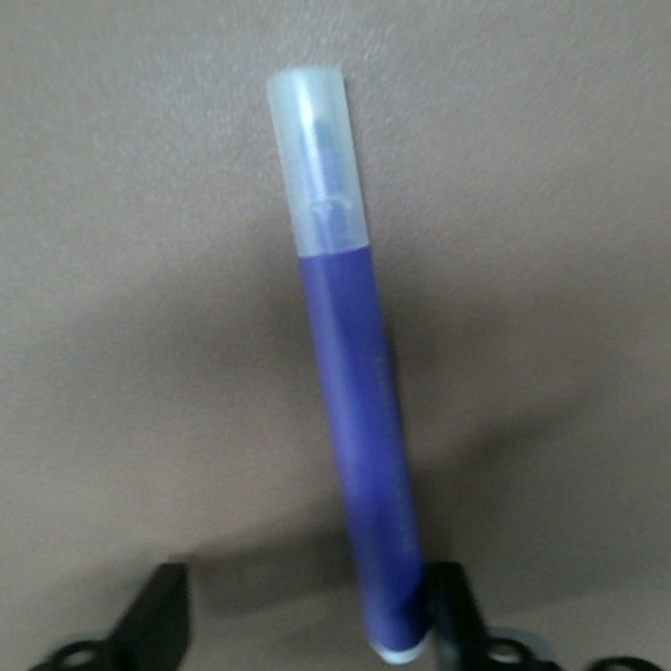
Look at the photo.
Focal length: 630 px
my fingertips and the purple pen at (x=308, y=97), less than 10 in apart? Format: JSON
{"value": true}
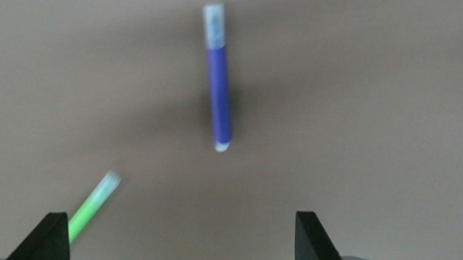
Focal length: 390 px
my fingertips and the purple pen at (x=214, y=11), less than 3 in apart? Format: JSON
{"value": false}
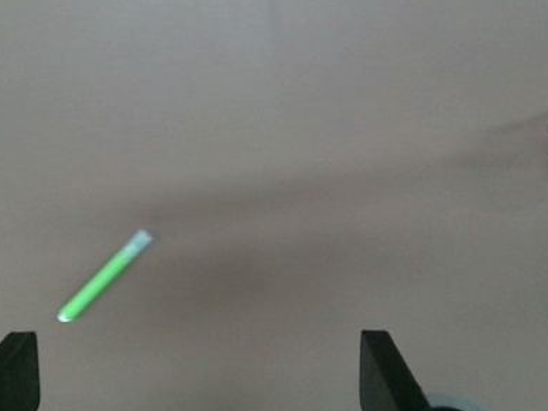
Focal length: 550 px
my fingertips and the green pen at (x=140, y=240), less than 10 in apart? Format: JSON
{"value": false}
